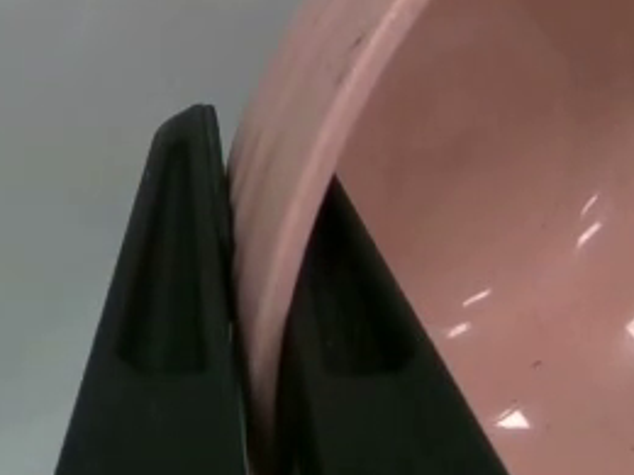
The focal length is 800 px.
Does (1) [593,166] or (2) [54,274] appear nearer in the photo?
(1) [593,166]

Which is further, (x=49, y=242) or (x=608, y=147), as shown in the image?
(x=49, y=242)

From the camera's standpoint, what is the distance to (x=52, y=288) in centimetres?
24.5

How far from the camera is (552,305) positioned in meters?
0.174

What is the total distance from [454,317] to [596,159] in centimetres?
4.2

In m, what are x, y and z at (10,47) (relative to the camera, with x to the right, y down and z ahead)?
(-0.074, -0.046, 0.181)

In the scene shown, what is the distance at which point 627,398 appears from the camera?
17.2cm

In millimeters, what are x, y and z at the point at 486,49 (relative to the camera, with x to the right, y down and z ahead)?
(30, -34, 150)

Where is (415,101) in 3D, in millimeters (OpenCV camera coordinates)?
(17, -25, 147)

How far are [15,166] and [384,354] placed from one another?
152 millimetres

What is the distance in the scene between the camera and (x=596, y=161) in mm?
169

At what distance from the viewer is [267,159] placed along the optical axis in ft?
0.299

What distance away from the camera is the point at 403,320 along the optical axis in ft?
0.278

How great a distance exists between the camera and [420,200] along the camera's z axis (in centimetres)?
15.7

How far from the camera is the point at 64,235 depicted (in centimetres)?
23.3

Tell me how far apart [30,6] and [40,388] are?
14.8 cm

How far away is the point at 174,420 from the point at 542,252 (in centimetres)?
11.7

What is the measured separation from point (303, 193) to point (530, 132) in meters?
0.093

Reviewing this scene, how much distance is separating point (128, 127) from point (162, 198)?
0.135 meters

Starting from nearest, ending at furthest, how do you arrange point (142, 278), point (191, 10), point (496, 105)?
point (142, 278) < point (496, 105) < point (191, 10)

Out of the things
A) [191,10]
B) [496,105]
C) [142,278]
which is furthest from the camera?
[191,10]

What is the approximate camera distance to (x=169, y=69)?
21.9 centimetres

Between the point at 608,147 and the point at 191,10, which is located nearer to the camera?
the point at 608,147
